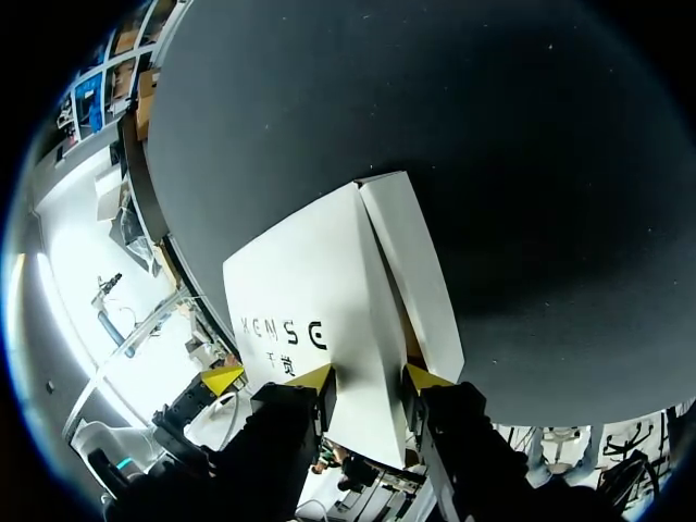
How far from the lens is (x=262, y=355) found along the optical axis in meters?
0.17

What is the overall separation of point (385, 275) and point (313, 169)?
0.297 ft

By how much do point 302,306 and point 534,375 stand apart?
171 mm

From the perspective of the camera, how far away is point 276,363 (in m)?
0.15

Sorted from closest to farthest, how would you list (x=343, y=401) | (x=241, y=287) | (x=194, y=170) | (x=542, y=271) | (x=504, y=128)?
(x=504, y=128)
(x=542, y=271)
(x=343, y=401)
(x=241, y=287)
(x=194, y=170)

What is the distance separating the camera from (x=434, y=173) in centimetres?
9.8

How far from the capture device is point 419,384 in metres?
0.09

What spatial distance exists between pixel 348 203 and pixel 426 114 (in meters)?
0.06

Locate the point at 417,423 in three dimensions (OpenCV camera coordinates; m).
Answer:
(0.021, 0.057, 0.075)

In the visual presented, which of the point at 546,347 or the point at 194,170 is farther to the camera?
the point at 194,170

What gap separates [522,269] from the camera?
98mm

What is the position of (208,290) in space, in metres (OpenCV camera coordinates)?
(-0.430, 0.035, 0.524)

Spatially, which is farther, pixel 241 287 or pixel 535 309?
pixel 241 287

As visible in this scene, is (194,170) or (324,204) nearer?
(324,204)

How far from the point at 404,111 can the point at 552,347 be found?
163mm

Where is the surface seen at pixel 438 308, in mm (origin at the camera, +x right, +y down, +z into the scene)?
(41, 17, 121)

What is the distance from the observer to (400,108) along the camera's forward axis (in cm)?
8.6

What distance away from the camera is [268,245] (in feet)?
0.44

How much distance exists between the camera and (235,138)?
0.506 ft

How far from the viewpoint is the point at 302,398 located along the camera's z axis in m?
0.07

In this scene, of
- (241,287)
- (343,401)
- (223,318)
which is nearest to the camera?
(343,401)

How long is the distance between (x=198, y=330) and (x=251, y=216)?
53.57 inches

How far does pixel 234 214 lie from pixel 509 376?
0.31 m
